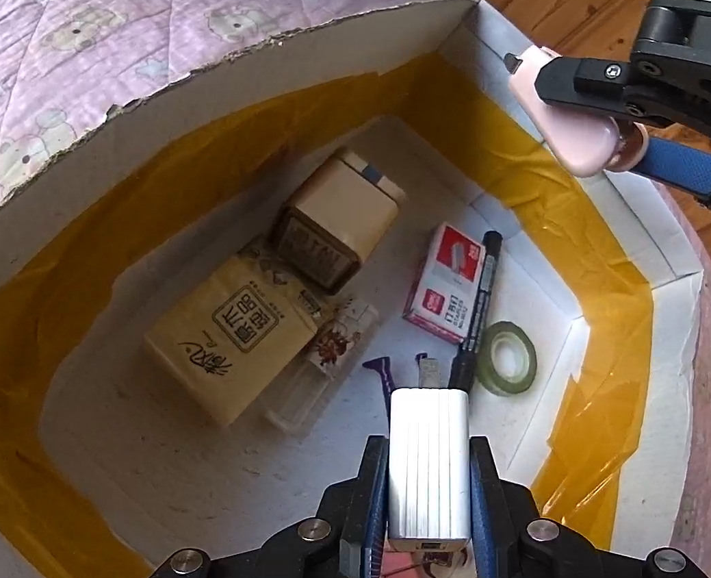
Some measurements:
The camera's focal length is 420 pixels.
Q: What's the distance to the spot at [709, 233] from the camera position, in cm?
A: 49.1 centimeters
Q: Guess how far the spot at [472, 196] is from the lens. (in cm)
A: 28.5 centimeters
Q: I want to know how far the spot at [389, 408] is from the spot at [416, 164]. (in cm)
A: 16.8 centimeters
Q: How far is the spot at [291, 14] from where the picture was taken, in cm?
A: 30.8 centimeters
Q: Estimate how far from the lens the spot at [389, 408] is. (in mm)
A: 208 millimeters
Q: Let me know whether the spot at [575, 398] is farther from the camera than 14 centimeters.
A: yes
